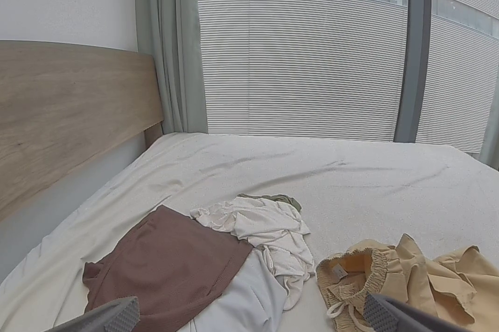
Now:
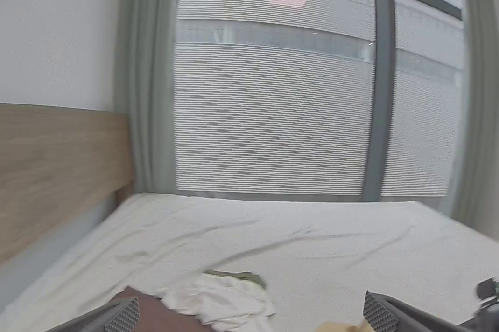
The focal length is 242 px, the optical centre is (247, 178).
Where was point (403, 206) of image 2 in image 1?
[438, 149]
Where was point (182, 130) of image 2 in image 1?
[210, 74]
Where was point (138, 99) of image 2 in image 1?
[163, 39]
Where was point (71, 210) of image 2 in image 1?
[103, 146]
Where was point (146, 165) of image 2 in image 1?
[175, 105]
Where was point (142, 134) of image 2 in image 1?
[170, 74]
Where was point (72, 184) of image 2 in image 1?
[103, 121]
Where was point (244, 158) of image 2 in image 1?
[274, 95]
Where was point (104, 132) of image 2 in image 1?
[131, 72]
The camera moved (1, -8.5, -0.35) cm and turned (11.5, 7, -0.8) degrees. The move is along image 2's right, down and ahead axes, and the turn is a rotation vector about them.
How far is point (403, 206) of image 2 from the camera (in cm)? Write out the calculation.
Same point in image 1: (438, 149)
Lens distortion: too large to triangulate
Estimated depth ≈ 145.6 cm
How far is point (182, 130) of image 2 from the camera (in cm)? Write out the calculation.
Same point in image 1: (210, 74)
Lens distortion: too large to triangulate
Estimated depth ≈ 146.8 cm
